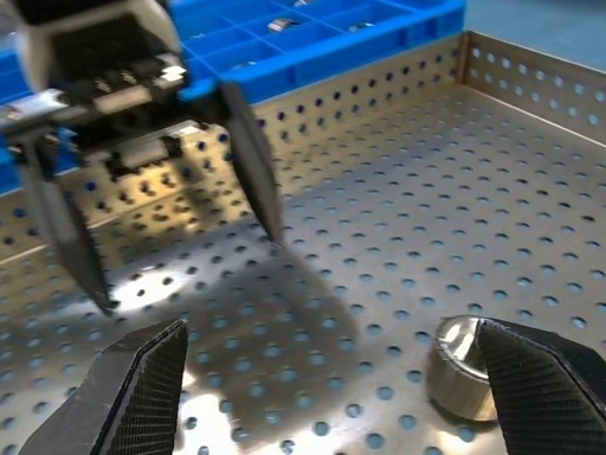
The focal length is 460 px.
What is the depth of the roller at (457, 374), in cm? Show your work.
Actual size ≈ 3.7 cm
Edges: (450, 319), (464, 419)
Size in the image = sqrt((464 - 450)^2 + (419 - 319)^2) = 101 px
Distance = focal length * actual size / size in the image = 460 * 3.7 / 101 = 16.9 cm
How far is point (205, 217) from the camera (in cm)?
29.0
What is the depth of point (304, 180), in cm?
29.9
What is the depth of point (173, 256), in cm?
26.9
